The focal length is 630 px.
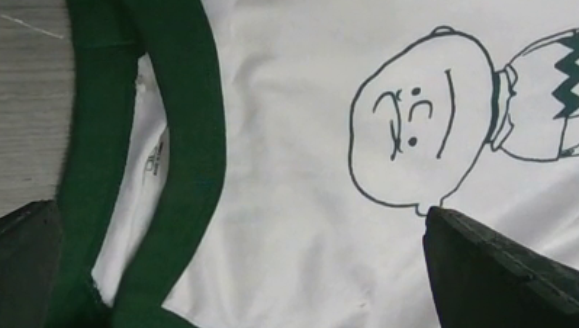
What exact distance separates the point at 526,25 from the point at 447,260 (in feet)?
0.744

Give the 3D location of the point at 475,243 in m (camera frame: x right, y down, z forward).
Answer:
(0.034, 0.014, 0.118)

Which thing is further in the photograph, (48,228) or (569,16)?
(569,16)

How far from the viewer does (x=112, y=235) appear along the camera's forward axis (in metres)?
0.261

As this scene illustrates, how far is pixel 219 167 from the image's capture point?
0.269 m

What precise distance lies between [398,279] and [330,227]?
6.3 cm

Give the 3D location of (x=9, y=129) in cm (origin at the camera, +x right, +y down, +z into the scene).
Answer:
(-10.7, -1.3, 23.2)

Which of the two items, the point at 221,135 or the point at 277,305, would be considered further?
the point at 277,305

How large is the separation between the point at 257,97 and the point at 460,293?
6.27 inches

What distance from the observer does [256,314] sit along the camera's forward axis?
31.6 centimetres

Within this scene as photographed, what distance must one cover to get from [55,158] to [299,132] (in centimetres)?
10.7

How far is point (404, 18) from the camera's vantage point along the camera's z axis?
28.9cm

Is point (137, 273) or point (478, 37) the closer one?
point (137, 273)

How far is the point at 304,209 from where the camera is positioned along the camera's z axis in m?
0.303

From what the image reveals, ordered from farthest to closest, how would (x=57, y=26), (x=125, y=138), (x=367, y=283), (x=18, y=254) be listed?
(x=367, y=283) → (x=125, y=138) → (x=57, y=26) → (x=18, y=254)

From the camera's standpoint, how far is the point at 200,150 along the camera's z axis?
0.857ft

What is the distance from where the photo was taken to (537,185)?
1.226ft

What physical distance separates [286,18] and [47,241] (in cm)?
15.7

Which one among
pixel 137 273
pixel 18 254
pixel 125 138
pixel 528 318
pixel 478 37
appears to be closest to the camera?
pixel 528 318

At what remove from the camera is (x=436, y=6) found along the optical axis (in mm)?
295

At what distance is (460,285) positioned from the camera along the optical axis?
0.126 m

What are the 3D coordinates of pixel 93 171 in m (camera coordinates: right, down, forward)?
(-0.079, 0.003, 0.247)
